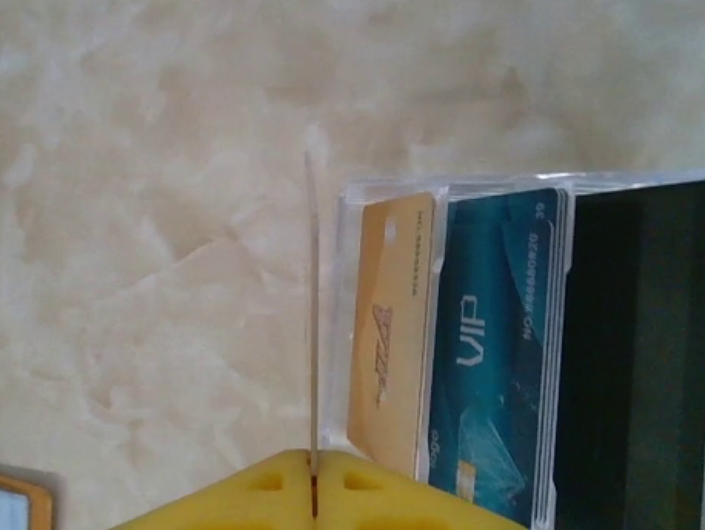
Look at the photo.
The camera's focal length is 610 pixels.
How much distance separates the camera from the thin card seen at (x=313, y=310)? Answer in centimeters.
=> around 23.2 cm
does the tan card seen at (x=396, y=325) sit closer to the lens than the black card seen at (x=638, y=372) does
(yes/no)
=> no
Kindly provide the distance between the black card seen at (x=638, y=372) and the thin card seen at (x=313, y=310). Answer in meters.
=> around 0.119 m
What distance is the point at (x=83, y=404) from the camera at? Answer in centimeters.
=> around 27.0 cm
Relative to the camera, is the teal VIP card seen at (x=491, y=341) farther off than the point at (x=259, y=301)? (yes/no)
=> no
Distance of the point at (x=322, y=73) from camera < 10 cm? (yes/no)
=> no
